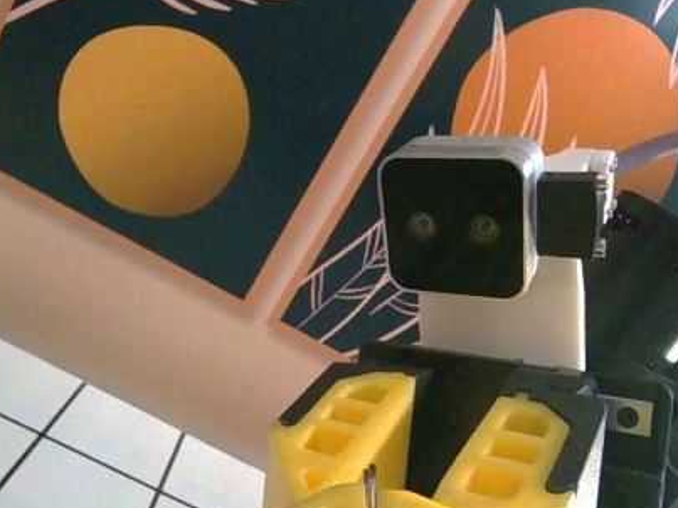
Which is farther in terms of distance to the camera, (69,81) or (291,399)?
(291,399)

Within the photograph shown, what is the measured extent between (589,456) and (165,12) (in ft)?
1.90

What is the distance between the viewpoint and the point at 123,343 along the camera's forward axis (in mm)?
680

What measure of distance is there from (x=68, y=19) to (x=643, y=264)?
1.822 feet

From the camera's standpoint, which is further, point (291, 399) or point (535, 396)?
point (291, 399)

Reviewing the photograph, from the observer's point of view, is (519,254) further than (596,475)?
Yes

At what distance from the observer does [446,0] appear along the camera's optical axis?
608 millimetres

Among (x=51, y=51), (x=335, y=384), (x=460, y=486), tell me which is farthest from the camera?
(x=51, y=51)

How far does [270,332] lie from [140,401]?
0.501ft

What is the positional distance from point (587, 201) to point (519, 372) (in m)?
0.05

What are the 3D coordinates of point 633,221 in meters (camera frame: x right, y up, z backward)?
(0.110, 0.012, -0.246)

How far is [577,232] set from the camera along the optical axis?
0.17 metres

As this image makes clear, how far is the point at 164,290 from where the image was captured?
67.4 centimetres

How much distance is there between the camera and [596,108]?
0.63 meters

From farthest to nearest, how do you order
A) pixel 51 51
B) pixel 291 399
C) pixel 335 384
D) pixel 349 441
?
pixel 291 399 > pixel 51 51 > pixel 335 384 > pixel 349 441

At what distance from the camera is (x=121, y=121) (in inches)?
24.97

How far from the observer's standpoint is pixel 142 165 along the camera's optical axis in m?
0.65

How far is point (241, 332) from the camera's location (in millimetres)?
688

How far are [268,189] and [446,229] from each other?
48.2 cm

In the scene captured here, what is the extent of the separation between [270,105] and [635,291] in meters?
0.46

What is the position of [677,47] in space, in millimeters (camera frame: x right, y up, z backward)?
(318, 193, -619)

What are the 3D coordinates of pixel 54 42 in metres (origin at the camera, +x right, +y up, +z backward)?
(-0.257, 0.191, -0.615)

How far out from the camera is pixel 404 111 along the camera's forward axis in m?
0.63
